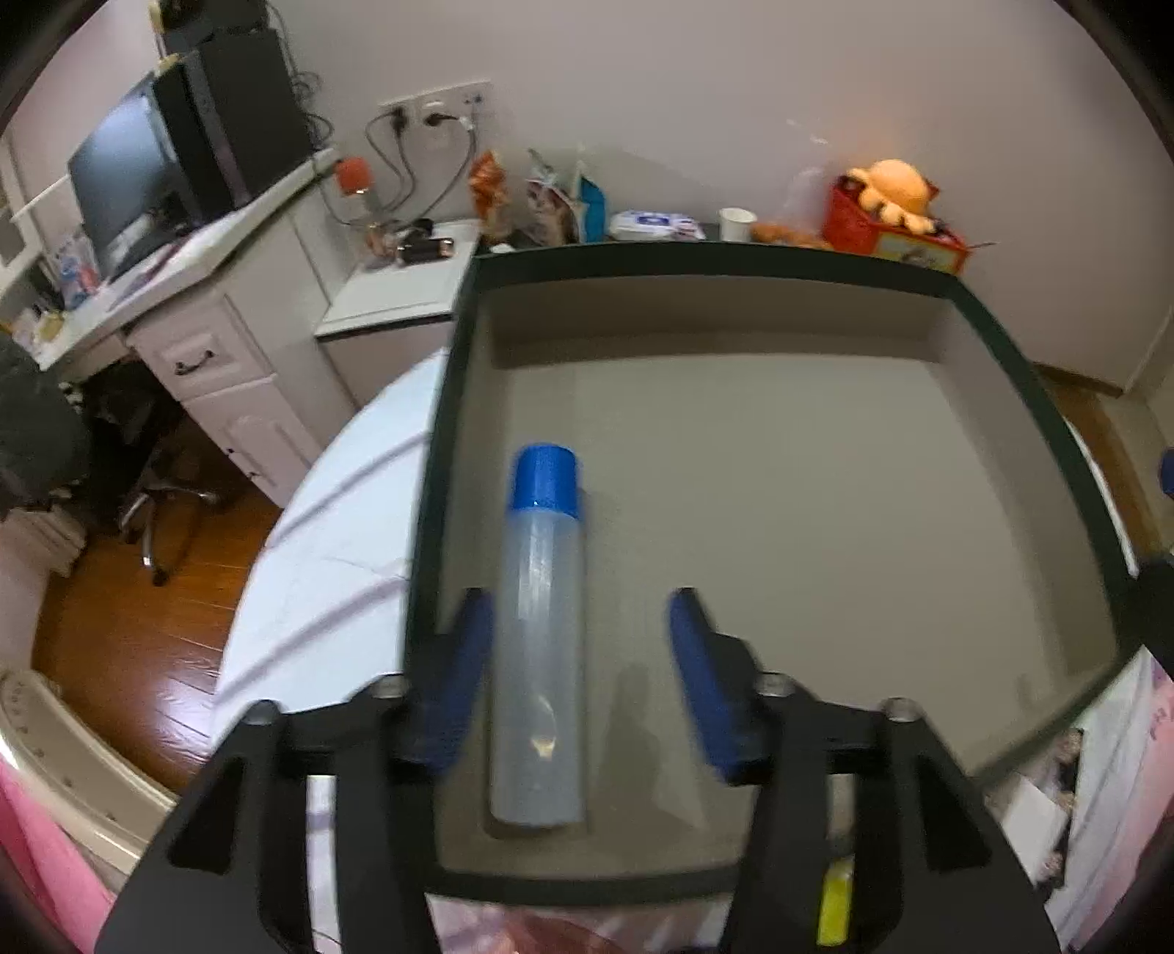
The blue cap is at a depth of 15.5 cm.
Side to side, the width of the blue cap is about 2.2 cm.
